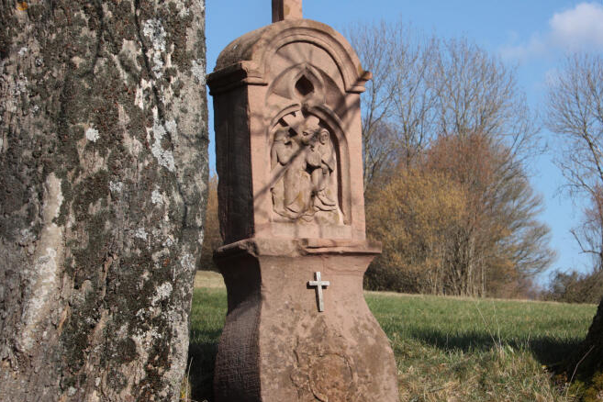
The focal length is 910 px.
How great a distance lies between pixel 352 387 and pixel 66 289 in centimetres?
218

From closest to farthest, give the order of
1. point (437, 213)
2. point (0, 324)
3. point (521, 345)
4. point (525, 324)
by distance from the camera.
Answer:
point (0, 324) < point (521, 345) < point (525, 324) < point (437, 213)

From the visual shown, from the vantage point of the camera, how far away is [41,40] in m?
4.42

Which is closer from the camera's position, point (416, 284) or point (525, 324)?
point (525, 324)

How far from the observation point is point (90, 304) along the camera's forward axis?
4404 millimetres

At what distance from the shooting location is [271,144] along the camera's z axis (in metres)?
6.15

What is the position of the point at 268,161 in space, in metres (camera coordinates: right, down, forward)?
(-0.21, -0.25, 6.02)

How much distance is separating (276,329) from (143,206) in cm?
149

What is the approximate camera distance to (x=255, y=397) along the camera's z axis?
556 centimetres

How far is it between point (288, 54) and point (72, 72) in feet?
6.56

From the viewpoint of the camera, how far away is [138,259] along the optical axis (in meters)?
4.56

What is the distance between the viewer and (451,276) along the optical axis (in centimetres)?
2692

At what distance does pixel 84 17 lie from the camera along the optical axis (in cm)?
453

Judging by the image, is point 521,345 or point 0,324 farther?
point 521,345

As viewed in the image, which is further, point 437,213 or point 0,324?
point 437,213

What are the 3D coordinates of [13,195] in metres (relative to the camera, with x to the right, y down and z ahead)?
(-1.32, -0.02, 4.30)

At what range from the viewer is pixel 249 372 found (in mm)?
5615

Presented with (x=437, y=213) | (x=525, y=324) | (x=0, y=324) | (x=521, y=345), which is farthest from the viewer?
(x=437, y=213)

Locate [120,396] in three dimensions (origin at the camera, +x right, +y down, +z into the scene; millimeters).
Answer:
(-875, 947, 4463)

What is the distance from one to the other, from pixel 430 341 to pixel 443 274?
18.8 meters

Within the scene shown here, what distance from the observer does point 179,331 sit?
4687mm

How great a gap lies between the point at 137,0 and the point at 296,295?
2.15 meters

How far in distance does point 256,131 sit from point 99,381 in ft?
7.11
